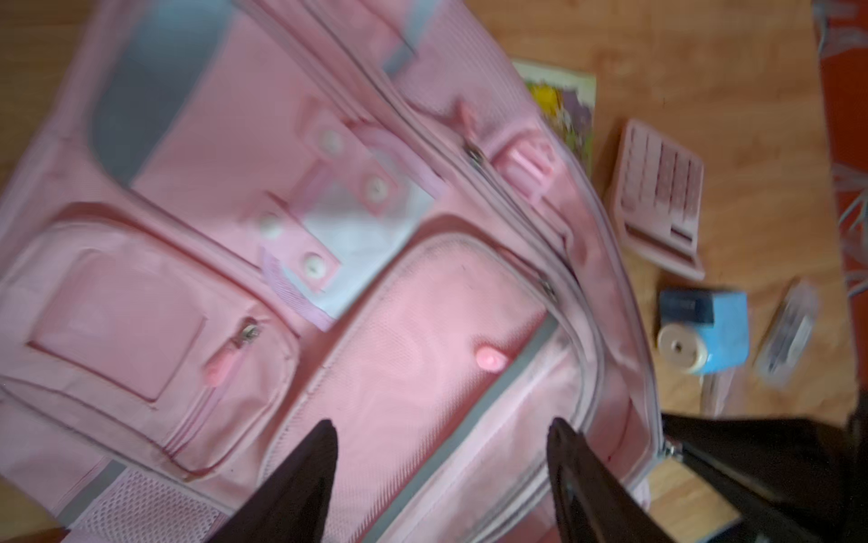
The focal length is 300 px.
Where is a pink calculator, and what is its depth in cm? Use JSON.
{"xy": [655, 193], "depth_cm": 33.7}
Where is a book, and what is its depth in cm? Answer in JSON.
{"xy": [562, 89], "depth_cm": 32.4}
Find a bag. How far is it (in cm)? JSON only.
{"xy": [305, 231], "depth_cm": 17.1}
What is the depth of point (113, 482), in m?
0.195
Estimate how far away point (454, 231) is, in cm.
18.0
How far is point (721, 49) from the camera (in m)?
0.393
